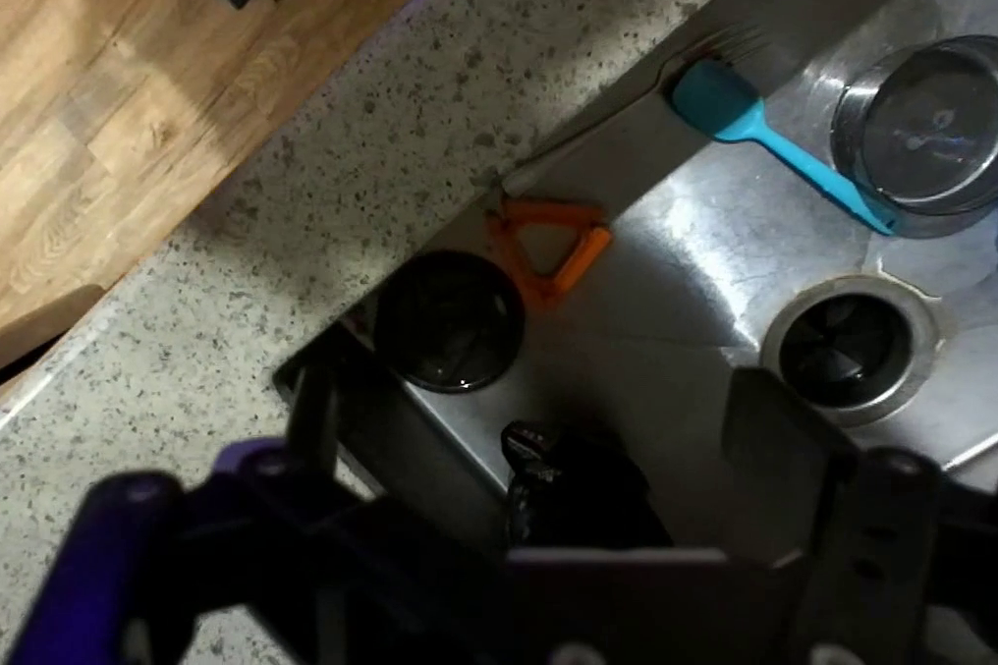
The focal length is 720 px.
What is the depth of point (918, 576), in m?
0.085
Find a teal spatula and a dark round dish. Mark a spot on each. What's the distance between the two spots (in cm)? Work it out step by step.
Teal spatula: pixel (781, 149), depth ≈ 47.4 cm
Dark round dish: pixel (451, 320), depth ≈ 52.7 cm
Gap in the image plane ≈ 24.1 cm
Depth gap = 52.7 − 47.4 = 5.3 cm
Distance = √(gap in the image plane² + depth gap²) = √(24.1² + 5.3²) = 24.7 cm
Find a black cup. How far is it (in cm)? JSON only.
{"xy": [585, 494], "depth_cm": 42.4}
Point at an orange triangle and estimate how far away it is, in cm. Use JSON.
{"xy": [550, 244], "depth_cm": 51.1}
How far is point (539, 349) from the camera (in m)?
0.537
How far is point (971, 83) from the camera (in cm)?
43.9
